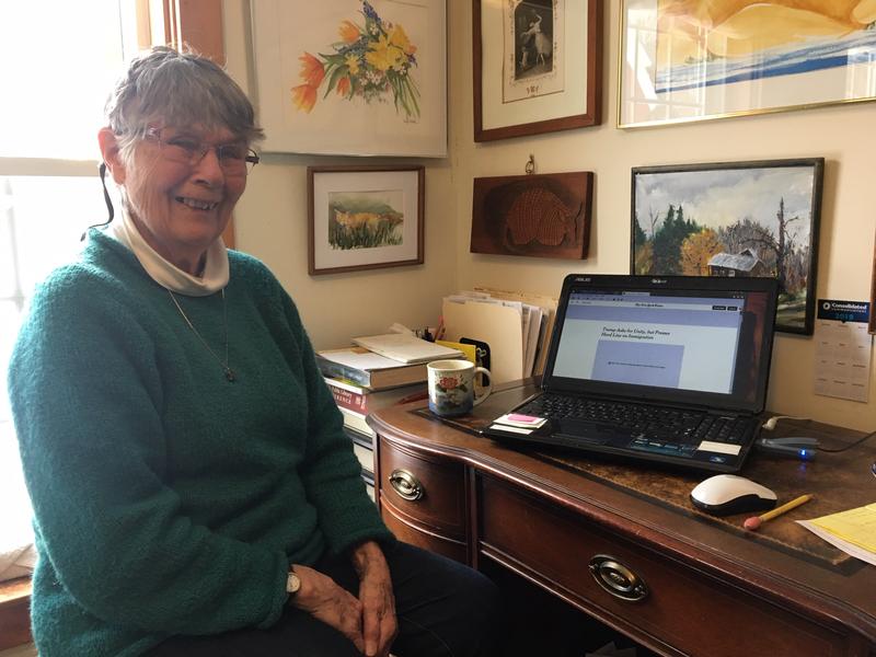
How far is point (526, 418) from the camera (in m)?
1.235
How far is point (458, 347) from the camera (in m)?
1.742
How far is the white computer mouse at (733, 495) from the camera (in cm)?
93.2
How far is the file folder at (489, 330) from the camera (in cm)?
177.1
